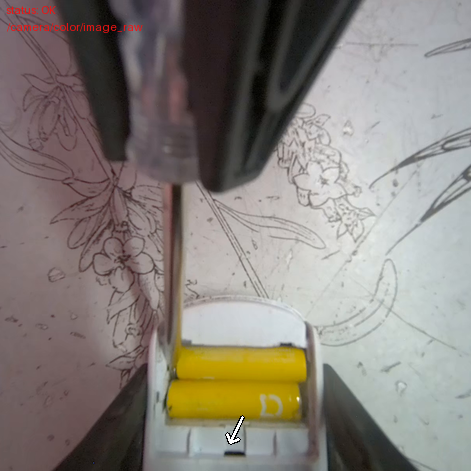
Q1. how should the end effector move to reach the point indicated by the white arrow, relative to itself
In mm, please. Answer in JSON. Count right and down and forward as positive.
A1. {"right_mm": 0, "down_mm": 2, "forward_mm": -17}

